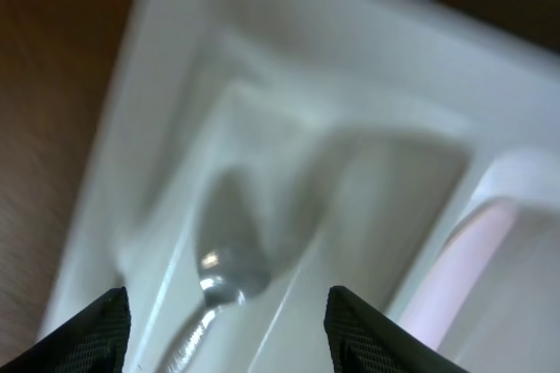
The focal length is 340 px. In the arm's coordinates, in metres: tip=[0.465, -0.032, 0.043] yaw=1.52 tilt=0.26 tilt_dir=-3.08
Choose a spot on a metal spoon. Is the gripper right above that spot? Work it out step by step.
Metal spoon: pixel (232, 264)
Where the gripper would land: (231, 242)
Error right in the picture: about 0.001 m
Error up in the picture: about -0.010 m
Picture right, in the arm's axes = (cos(yaw), sin(yaw)) = (cos(1.52), sin(1.52)) = (0.051, 0.999)
Picture up, in the arm's axes = (-sin(yaw), cos(yaw)) = (-0.999, 0.051)
Move = error right * picture right + error up * picture up = 0.001 * (0.051, 0.999) + (-0.010) * (-0.999, 0.051) = (0.010, 0.000) m
New position = tip + move = (0.465, -0.032) + (0.010, 0.000) = (0.475, -0.032) m
Length of the move = sqrt(0.010^2 + 0.000^2) = 0.010 m
Lined up (within 0.02 m)? 0.010 < 0.02, so yes
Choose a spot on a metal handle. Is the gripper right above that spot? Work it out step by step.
Metal handle: pixel (184, 346)
Where the gripper would land: (231, 242)
Error right in the picture: about -0.022 m
Error up in the picture: about -0.053 m
Picture right, in the arm's axes = (cos(yaw), sin(yaw)) = (cos(1.52), sin(1.52)) = (0.051, 0.999)
Picture up, in the arm's axes = (-sin(yaw), cos(yaw)) = (-0.999, 0.051)
Move = error right * picture right + error up * picture up = -0.022 * (0.051, 0.999) + (-0.053) * (-0.999, 0.051) = (0.052, -0.025) m
New position = tip + move = (0.465, -0.032) + (0.052, -0.025) = (0.517, -0.057) m
Length of the move = sqrt(0.052^2 + (-0.025)^2) = 0.058 m
Lined up (within 0.02 m)? 0.058 >= 0.02, so no
